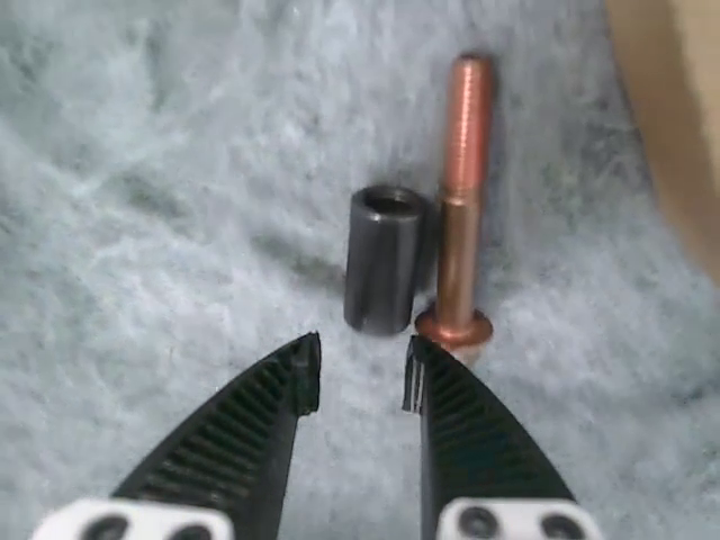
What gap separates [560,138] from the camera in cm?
12.2

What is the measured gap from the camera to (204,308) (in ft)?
0.499

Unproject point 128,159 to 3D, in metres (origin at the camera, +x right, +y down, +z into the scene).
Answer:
(-0.057, -0.027, 0.128)

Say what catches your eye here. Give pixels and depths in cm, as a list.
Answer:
- copper bolt [460,203]: 12.2 cm
- grey mat [170,169]: 12.9 cm
- black sleeve [388,262]: 12.3 cm

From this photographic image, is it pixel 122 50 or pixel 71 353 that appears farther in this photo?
pixel 71 353

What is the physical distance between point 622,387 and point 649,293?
36 mm

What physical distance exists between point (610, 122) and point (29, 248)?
15.5 cm

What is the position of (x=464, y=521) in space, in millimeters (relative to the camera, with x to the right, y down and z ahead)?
(16, 37, 74)

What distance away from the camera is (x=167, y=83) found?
0.387 feet

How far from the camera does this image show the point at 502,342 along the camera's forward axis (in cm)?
15.4

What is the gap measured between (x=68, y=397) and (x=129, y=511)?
122 millimetres

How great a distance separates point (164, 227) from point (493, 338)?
0.100 meters

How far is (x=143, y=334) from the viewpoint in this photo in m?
0.158

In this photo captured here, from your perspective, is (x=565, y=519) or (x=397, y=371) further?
(x=397, y=371)

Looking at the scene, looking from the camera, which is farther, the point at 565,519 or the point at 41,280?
the point at 41,280

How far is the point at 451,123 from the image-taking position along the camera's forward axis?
0.116m

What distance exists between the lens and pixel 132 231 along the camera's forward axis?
0.139 m

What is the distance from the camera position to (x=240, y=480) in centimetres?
8.5
